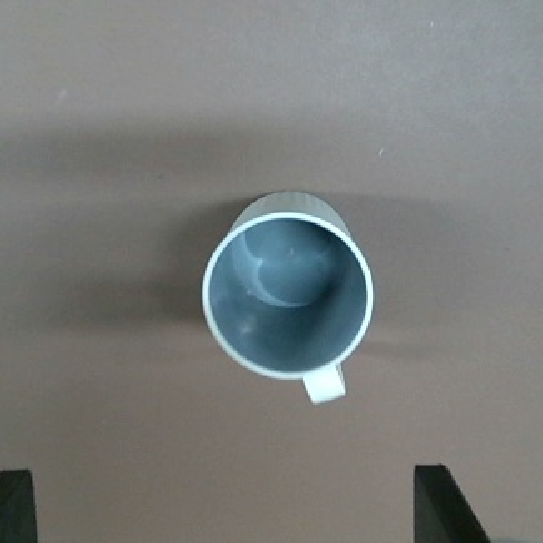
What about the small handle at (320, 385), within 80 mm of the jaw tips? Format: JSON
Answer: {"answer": false}
